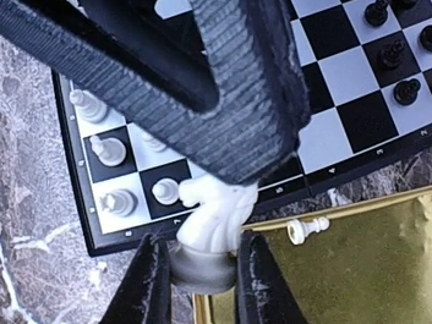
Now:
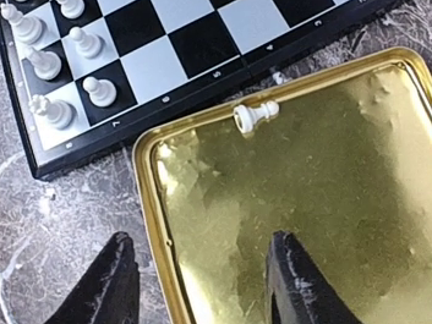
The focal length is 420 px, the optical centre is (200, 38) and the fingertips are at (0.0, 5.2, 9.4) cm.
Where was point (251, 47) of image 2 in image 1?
[315, 168]
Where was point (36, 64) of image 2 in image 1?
[101, 153]
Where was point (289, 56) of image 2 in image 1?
[347, 179]
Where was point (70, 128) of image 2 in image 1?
[131, 218]
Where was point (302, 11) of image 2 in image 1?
[367, 137]
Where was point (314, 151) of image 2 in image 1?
[352, 264]
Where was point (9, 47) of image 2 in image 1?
[70, 120]
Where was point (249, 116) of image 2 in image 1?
[301, 229]
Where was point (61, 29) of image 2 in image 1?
[127, 115]
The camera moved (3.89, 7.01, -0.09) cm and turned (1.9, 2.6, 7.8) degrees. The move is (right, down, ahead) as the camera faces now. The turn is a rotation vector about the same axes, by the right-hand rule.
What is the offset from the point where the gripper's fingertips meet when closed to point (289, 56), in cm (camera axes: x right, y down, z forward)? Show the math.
Same point in image 1: (347, 179)
Lens distortion: too large to triangulate
Depth by eye: about 23.0 cm
Right of the camera = (x - centre x) * depth / focal length = (289 - 200) * 23.0 / 420 = 4.9 cm
Down from the camera = (y - centre y) * depth / focal length = (56 - 38) * 23.0 / 420 = 1.0 cm
From the fingertips = (right, down, depth) - fingertips = (4.9, 1.0, 23.0) - (0.0, 5.2, 9.4) = (4.9, -4.2, 13.6) cm
Between the fingers? no
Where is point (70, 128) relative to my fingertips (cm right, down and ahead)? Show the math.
Same point in image 1: (131, 218)
Lens distortion: too large to triangulate
Depth by eye: about 23.4 cm
Right of the camera: about -7.6 cm
Down from the camera: about 5.3 cm
From the fingertips = (right, down, depth) - fingertips = (-7.6, 5.3, 23.4) - (0.0, 5.2, 9.4) = (-7.6, 0.1, 14.0) cm
Between the fingers? no
